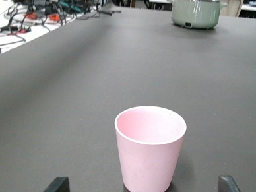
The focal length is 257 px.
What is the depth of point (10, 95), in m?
0.477
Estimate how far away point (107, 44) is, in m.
0.861
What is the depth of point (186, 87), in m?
0.578
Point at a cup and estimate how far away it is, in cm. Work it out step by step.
Pixel: (149, 159)
Endpoints: (118, 151), (179, 151)
Size in the image = 179 - 118 = 61 px
Physical size ~ 6.4 cm
Distance from the camera = focal length * physical size / size in the image = 257 * 6.4 / 61 = 27.0 cm
